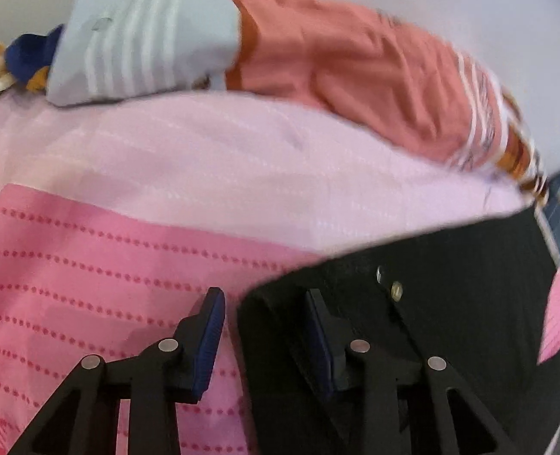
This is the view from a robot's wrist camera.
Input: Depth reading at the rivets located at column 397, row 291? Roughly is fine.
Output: about 157 mm
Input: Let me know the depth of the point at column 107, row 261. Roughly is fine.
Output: about 117 mm
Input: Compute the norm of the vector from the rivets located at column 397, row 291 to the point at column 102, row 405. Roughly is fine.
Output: about 166 mm
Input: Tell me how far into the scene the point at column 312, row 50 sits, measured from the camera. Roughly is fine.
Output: about 180 mm
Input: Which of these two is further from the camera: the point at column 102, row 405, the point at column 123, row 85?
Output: the point at column 123, row 85
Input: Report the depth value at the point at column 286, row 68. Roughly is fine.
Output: about 192 mm
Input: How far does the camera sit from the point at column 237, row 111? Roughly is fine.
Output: about 173 mm
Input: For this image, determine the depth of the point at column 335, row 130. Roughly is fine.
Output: about 215 mm
